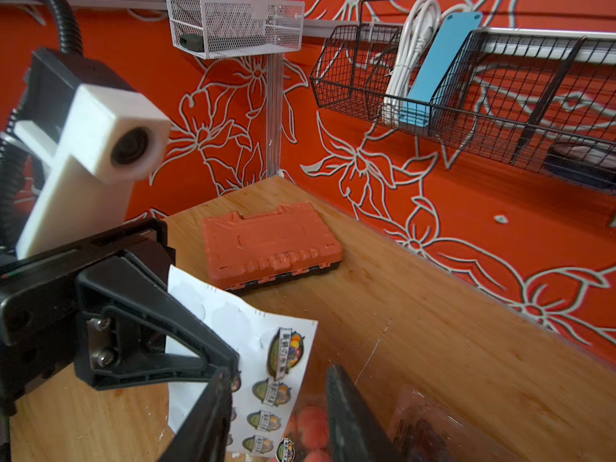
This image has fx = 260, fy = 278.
**Give me the range from the camera to the sticker sheet seen at (271, 341). I need it in cm. Number only.**
12.3

**Could you tell me how far to the left or right the sticker sheet seen at (271, 341) is from the fingers? I need it in cm. Number only. Positive means right.**
-0.5

